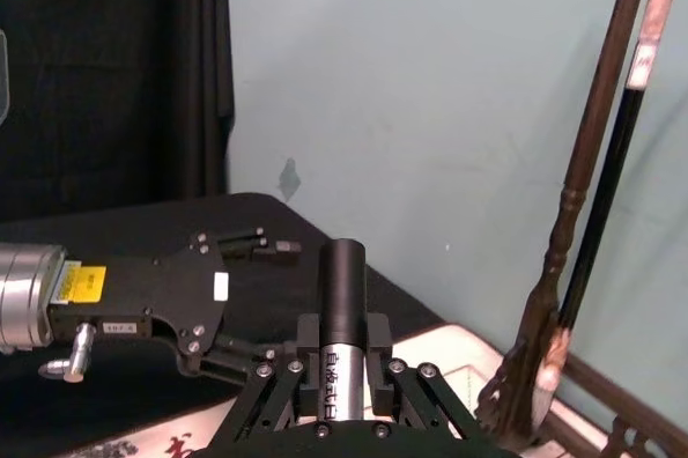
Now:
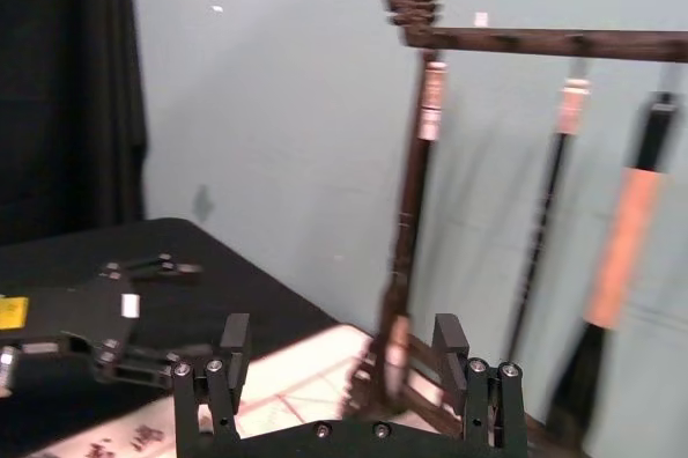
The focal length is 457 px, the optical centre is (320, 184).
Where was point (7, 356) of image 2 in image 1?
[84, 336]
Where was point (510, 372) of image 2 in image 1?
on the gripper
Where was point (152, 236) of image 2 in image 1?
[235, 210]
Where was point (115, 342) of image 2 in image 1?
[201, 329]
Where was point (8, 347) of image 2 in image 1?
[85, 325]
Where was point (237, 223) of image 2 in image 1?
[325, 202]
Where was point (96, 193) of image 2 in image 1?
[181, 165]
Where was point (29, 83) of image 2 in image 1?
[120, 49]
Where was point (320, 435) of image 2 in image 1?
on the gripper
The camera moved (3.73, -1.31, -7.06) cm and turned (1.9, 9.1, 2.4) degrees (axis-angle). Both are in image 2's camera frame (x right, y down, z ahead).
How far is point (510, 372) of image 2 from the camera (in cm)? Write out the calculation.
Match in image 1: it moves with the camera, so can't triangulate
Estimated depth ~ 13.4 cm
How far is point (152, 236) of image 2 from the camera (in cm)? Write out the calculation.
Match in image 1: (235, 210)
Lens distortion: small
Without the rotation = (235, 210) rotated by (-1.9, -9.1, -2.4) degrees = (158, 232)
Parallax in x = 158 - 152 = 6 px, too small to triangulate
Estimated depth ~ 73.9 cm
